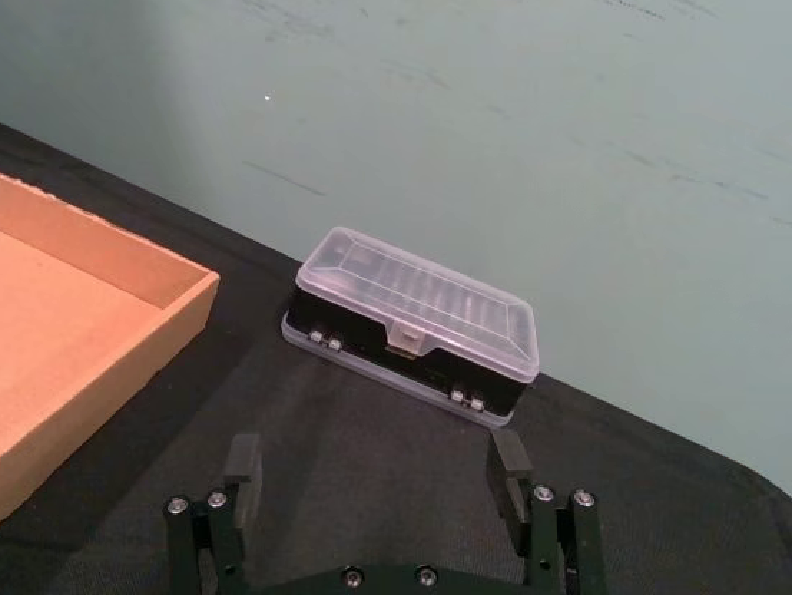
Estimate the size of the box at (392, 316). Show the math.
True span: about 15.0 cm
Endpoints: (297, 277), (534, 375)
Span in pixels = sqrt((534 - 297)^2 + (375 - 277)^2) = 256 px
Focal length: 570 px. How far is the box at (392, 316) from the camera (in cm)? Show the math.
Distance from the camera = focal length * true span / span in pixels = 570 * 15.0 / 256 = 33.4 cm
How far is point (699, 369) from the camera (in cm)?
64.6
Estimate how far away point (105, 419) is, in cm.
25.9
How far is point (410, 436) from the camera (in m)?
0.322
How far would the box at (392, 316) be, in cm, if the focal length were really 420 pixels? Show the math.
Distance from the camera = focal length * true span / span in pixels = 420 * 15.0 / 256 = 24.6 cm
